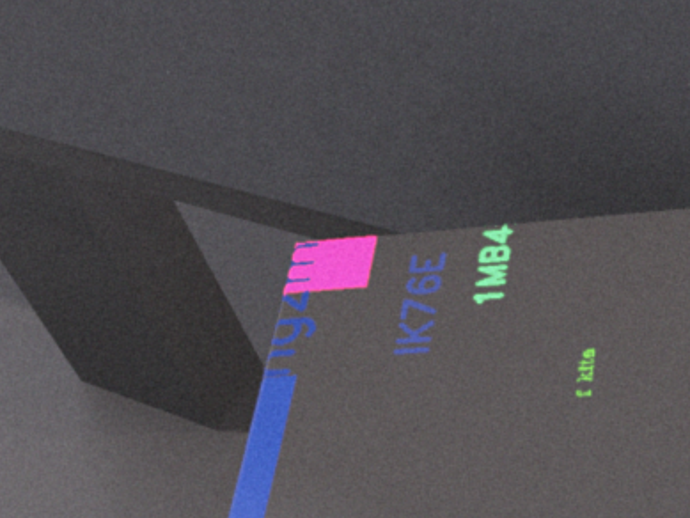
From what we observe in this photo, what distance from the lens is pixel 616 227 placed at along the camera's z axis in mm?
247

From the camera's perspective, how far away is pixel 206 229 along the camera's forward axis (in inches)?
22.21

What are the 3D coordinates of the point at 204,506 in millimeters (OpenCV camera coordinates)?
(-39, 69, 487)

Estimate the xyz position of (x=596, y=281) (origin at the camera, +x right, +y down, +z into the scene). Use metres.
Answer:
(0.035, 0.003, 0.242)

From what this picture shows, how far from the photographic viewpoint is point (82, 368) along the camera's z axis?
0.526m

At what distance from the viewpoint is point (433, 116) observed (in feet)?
0.998

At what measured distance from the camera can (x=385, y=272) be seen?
0.255m

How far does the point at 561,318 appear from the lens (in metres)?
0.239

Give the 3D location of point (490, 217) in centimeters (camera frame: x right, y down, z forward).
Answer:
(2.7, -0.8, 31.9)

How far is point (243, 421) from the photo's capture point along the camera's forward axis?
1.652 feet

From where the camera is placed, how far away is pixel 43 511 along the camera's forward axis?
504 mm

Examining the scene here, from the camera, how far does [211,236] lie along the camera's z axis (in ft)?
1.841
